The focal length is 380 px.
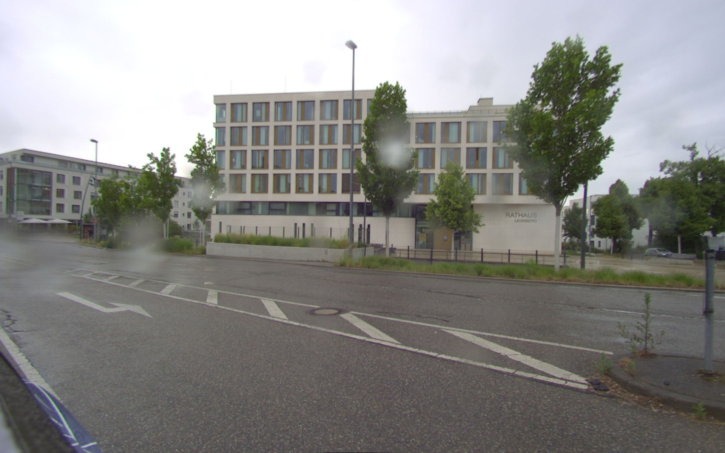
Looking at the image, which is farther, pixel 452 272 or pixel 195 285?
pixel 452 272

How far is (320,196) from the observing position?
51203mm

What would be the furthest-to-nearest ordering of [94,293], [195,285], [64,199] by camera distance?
[64,199]
[195,285]
[94,293]

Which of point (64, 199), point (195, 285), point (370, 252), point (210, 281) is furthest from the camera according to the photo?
point (64, 199)

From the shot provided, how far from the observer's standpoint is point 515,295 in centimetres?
898

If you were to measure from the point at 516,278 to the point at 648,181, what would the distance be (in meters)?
65.8

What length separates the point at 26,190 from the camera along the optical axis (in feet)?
248

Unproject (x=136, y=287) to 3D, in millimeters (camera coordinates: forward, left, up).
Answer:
(10599, 6208, -1706)

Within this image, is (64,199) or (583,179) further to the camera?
(64,199)

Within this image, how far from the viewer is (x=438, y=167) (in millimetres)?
48897

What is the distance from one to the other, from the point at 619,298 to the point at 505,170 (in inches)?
1661

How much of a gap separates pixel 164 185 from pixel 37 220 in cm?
6905

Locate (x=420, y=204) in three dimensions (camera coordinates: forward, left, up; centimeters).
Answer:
(5081, -859, 269)

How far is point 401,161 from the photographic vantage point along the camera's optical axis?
1733 cm

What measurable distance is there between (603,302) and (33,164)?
98.9m

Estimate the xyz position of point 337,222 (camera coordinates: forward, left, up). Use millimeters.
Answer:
(51423, 2660, 323)

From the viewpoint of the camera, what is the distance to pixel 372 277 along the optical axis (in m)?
13.0

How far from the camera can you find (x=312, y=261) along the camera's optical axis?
18229mm

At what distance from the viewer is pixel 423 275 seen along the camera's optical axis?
13.3m

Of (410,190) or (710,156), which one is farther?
(710,156)

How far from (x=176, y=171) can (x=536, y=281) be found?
2530cm

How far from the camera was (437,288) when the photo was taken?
10.2 metres

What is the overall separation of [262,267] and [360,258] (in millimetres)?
4970
